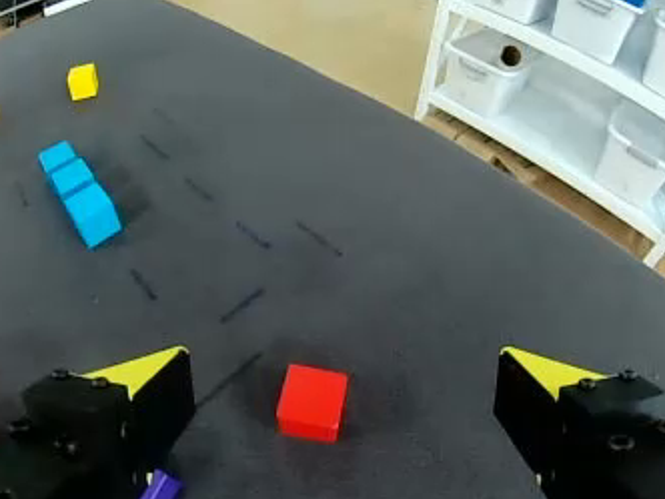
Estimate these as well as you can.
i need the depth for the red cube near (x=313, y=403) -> Depth: 7.8 inches.
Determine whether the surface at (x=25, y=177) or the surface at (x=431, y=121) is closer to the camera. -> Closer: the surface at (x=25, y=177)
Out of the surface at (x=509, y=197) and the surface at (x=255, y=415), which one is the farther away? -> I think the surface at (x=509, y=197).
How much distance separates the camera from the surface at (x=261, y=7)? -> Somewhere near 91.5 inches.
